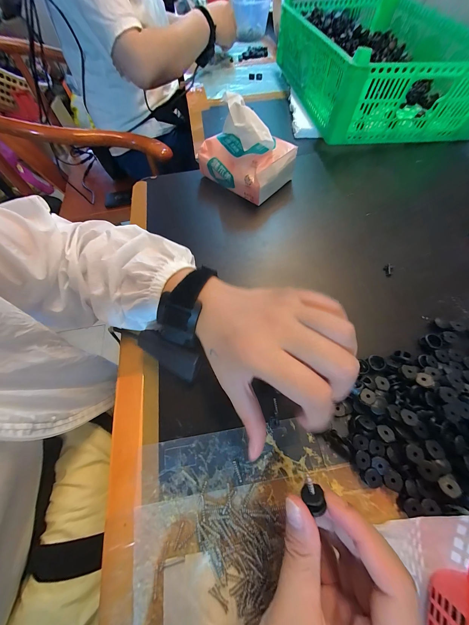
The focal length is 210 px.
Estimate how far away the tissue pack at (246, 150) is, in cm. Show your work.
Edges: (209, 137), (289, 181)
Physical span ≈ 14.6 cm
Span in the image = √((289 − 209)² + (181 − 137)²) = 91 px
Distance from the camera = focal length × physical span ÷ span in the image = 210 × 14.6 ÷ 91 = 33.7 cm
